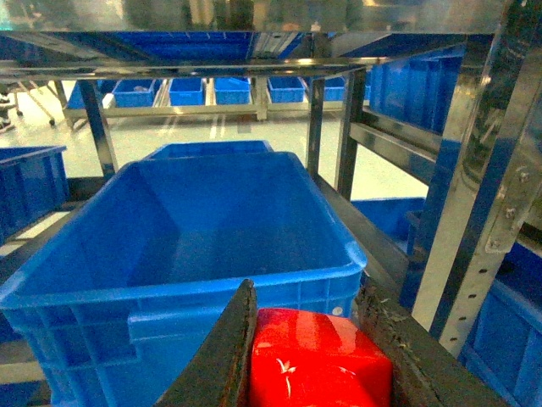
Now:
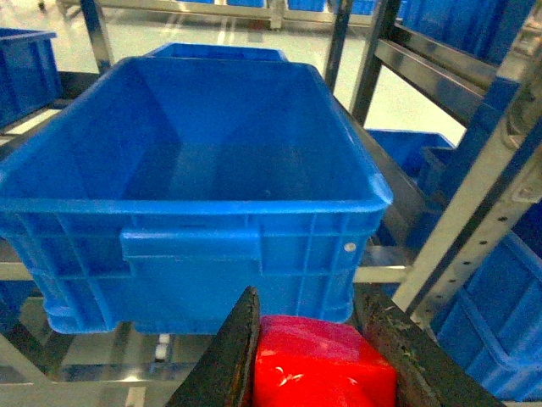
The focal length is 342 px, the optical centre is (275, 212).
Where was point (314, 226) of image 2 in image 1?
[300, 294]
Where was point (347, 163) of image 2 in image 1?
[328, 235]
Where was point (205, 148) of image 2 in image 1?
[202, 234]
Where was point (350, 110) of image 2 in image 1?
[334, 185]
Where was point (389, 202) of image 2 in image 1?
[363, 265]
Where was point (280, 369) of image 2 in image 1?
moved
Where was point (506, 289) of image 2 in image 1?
[509, 342]
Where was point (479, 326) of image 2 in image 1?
[493, 385]
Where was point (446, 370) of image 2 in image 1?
on the gripper
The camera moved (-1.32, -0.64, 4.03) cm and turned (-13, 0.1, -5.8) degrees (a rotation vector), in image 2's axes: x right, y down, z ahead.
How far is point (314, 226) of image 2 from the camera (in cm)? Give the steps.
Same point in image 1: (300, 294)
Lens distortion: small
Without the rotation = (300, 294) rotated by (13, -0.1, 5.8) degrees = (294, 217)
Shift in x = 294 - 314 = -20 px
Pixels from centre = 294 - 275 = 19 px
Depth = (focal length * move right - pixels from centre * move ahead) / shift = (342 * (-1.32) - 19 * 4.03) / (-20) = (-451.44 - 76.57) / (-20) = -528.01 / (-20) = 26.4 cm
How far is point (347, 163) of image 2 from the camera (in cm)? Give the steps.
Same point in image 1: (328, 235)
Lens distortion: small
Without the rotation = (328, 235) rotated by (13, -0.1, 5.8) degrees = (329, 162)
Shift in x = 329 - 347 = -18 px
Pixels from centre = 329 - 275 = 54 px
Depth = (focal length * move right - pixels from centre * move ahead) / shift = (342 * (-1.32) - 54 * 4.03) / (-18) = (-451.44 - 217.62) / (-18) = -669.06 / (-18) = 37.2 cm
